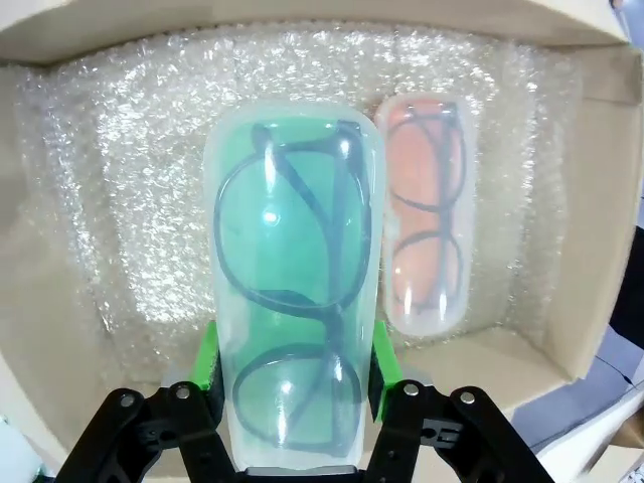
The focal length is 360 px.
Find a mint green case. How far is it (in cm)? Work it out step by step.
Location: (294, 272)
Endpoints: (214, 284), (375, 284)
Size in pixels = 375 − 214 = 161 px
Actual size ≈ 5.2 cm
Distance from the camera = focal length × actual size / size in pixels = 360 × 5.2 / 161 = 11.6 cm
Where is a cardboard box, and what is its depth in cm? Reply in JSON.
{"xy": [599, 202], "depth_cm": 19.9}
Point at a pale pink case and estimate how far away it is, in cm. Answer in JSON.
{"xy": [428, 232], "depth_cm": 22.6}
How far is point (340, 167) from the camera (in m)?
0.106
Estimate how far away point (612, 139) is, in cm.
17.7
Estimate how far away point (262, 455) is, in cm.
12.3
